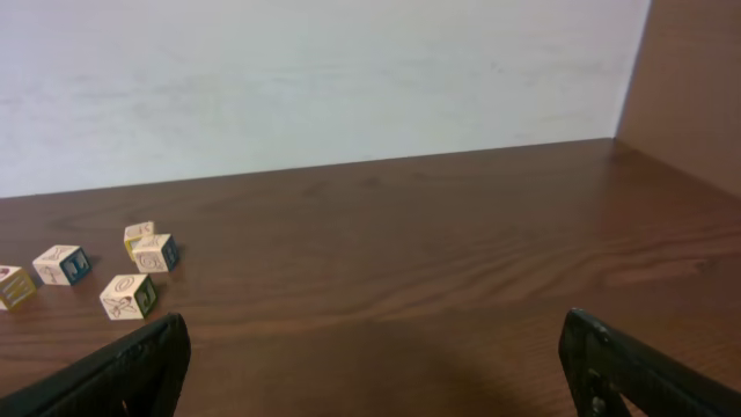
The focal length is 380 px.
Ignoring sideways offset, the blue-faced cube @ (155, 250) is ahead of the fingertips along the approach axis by 0.256m.
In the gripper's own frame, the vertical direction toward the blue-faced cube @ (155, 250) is down.
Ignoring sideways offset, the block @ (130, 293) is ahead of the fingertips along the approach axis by 0.192m.
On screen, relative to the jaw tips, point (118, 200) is higher.
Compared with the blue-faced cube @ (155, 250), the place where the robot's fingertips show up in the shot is lower.
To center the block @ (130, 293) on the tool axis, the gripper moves 0.208m to the left and 0.133m down.
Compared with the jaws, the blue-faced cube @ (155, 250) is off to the left.
